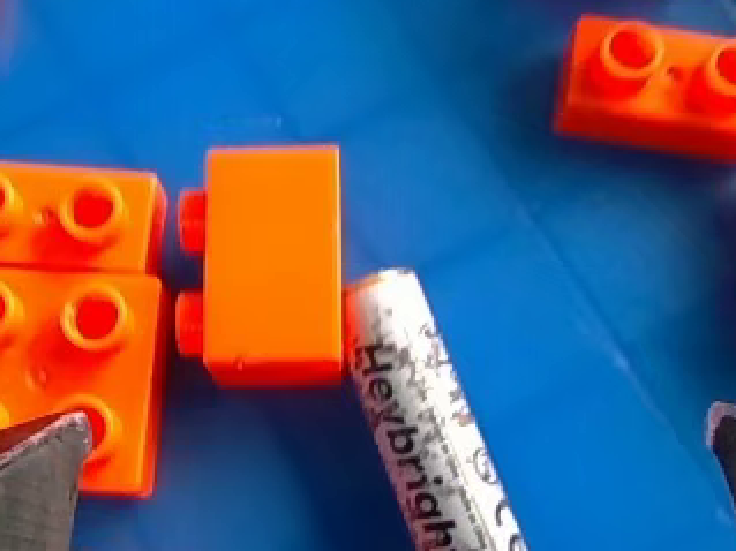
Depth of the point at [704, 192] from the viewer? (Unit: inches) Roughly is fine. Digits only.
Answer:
6
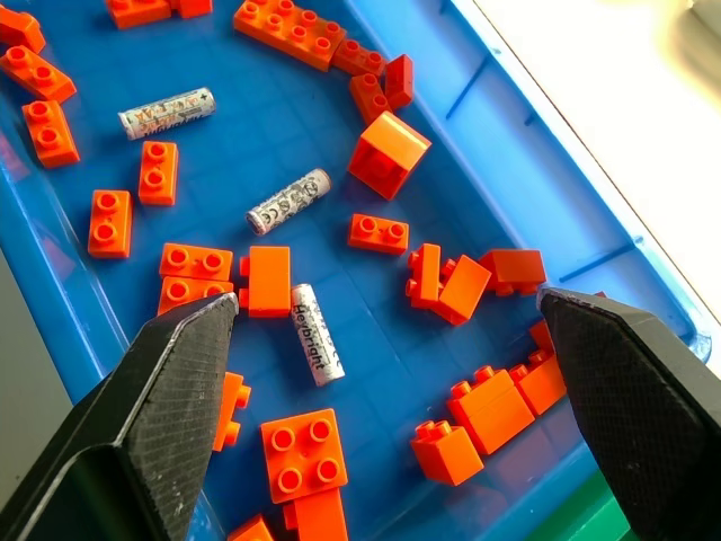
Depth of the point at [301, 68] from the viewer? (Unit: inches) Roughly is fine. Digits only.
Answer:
10
